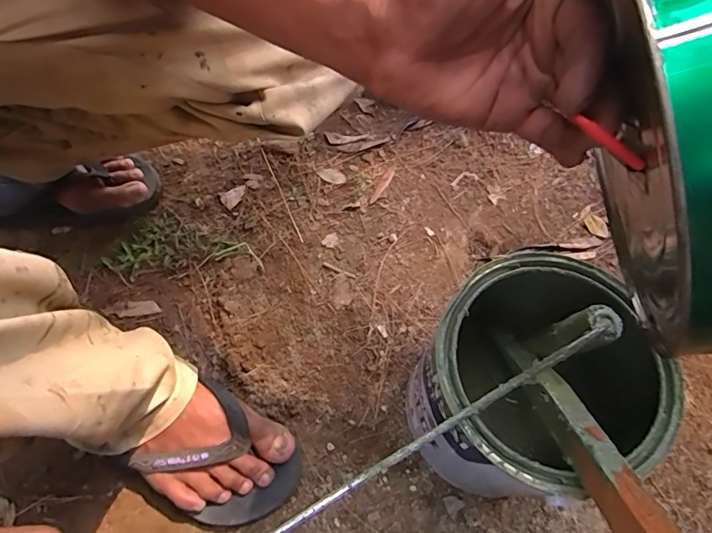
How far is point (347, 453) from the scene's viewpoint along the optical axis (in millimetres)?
478

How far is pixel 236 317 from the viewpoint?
0.53 m

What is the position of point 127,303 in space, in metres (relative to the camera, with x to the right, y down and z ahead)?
(-0.266, 0.044, 0.548)

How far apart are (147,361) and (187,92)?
0.751ft

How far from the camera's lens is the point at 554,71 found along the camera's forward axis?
0.772 ft

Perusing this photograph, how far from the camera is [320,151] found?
0.66 meters

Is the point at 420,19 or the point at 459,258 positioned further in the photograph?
the point at 459,258

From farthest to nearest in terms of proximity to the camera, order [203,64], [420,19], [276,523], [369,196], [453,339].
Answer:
1. [369,196]
2. [276,523]
3. [203,64]
4. [453,339]
5. [420,19]

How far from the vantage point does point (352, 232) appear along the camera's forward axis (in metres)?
0.60

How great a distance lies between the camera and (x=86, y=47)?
34.7 centimetres

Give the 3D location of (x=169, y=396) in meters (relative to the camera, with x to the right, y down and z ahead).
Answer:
(-0.168, 0.117, 0.424)

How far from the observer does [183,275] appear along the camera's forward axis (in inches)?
22.27

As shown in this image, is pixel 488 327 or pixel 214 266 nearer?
pixel 488 327

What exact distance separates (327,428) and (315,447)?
0.02m

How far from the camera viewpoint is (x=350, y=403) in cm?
50.0

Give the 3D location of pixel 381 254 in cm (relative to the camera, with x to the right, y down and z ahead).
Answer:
(3.2, -1.5, 58.7)

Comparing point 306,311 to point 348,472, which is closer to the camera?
point 348,472

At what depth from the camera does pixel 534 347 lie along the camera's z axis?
382 mm

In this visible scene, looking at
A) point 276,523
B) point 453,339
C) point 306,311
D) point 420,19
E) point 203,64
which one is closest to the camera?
point 420,19

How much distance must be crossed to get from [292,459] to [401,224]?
309mm

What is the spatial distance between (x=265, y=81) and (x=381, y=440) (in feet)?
1.20

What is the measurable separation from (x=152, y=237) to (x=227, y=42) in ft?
0.95

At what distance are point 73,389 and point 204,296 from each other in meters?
0.27
